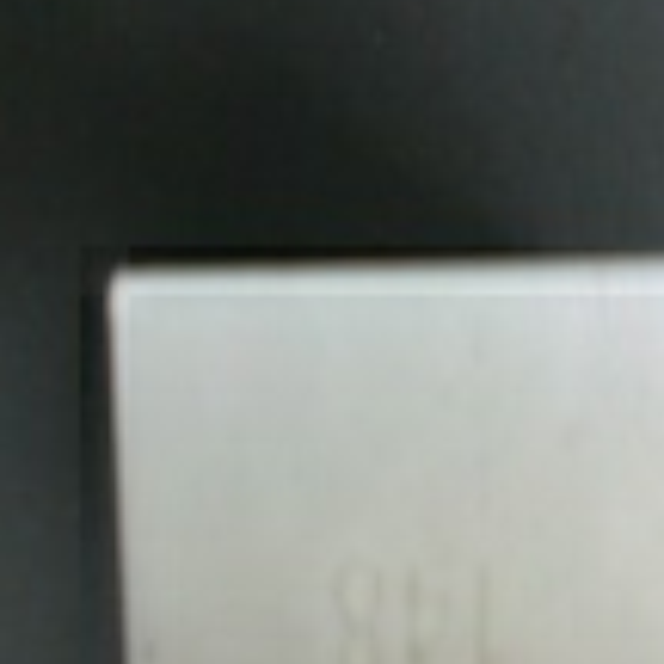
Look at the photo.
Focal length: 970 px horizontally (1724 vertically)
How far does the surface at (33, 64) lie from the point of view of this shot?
About 8.8 cm
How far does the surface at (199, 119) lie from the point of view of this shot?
About 8.8 cm
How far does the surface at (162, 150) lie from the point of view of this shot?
About 8.9 cm
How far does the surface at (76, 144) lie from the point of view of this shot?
About 8.9 cm
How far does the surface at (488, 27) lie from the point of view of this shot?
About 8.7 cm
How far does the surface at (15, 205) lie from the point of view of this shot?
About 9.0 cm
